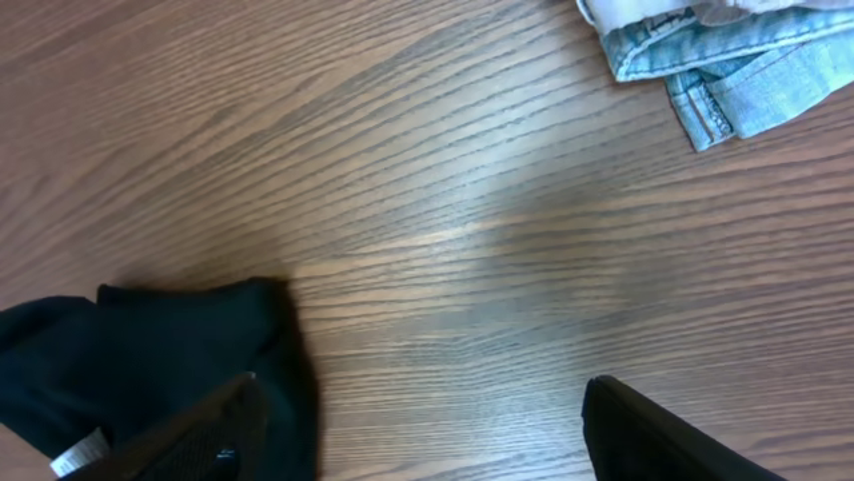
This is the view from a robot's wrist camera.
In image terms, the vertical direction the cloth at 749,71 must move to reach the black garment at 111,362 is down.
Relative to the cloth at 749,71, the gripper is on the left.
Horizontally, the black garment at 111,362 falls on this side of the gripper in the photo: left
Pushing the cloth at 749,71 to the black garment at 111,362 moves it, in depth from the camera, farther
